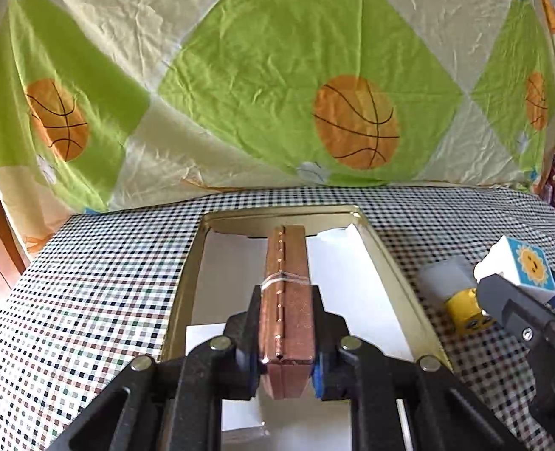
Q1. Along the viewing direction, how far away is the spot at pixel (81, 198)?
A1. about 38.5 centimetres

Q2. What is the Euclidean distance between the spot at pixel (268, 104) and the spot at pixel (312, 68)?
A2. about 8.5 centimetres

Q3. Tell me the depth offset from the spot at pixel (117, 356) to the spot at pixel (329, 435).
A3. about -5.7 centimetres

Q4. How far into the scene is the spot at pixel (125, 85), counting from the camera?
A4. about 31.3 centimetres

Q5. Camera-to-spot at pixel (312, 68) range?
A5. about 32.5 centimetres

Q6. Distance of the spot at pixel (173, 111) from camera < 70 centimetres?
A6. yes

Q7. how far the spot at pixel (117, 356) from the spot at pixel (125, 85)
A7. about 37.5 centimetres

